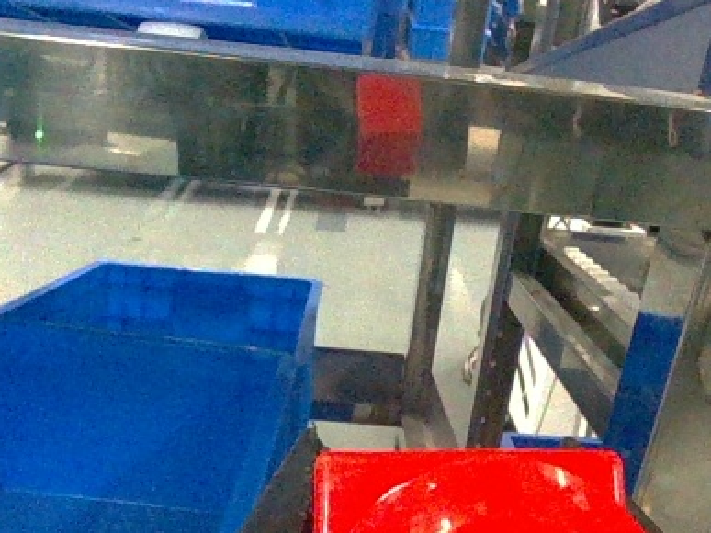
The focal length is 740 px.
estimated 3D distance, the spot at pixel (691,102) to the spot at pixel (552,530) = 0.202 metres
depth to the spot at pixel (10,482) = 0.654 metres
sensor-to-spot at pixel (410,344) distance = 1.072 metres
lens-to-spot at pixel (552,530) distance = 0.063 metres
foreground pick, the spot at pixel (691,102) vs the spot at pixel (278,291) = the spot at pixel (691,102)
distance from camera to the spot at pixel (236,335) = 1.094 metres
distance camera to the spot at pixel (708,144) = 0.221 metres
